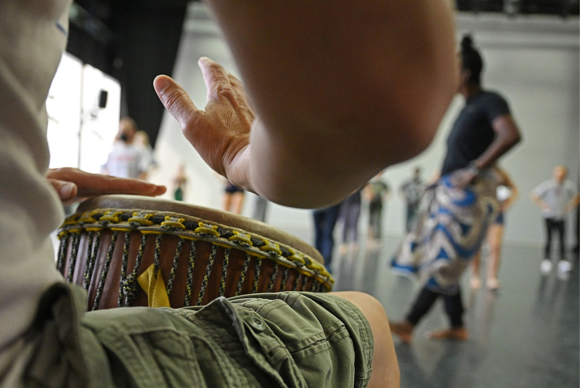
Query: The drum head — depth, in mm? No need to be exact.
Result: Approx. 867 mm.
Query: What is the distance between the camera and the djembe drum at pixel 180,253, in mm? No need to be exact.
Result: Approx. 856 mm.
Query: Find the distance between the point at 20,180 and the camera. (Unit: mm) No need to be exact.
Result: Approx. 591 mm.
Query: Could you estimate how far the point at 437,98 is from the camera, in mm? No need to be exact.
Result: Approx. 582 mm.
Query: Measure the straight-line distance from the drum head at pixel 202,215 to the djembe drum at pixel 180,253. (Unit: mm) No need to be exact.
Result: Approx. 56 mm.
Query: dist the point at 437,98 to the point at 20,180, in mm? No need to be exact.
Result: Approx. 373 mm.
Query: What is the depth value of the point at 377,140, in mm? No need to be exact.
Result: Approx. 584 mm.
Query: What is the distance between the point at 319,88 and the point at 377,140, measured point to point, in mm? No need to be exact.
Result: Approx. 67 mm.
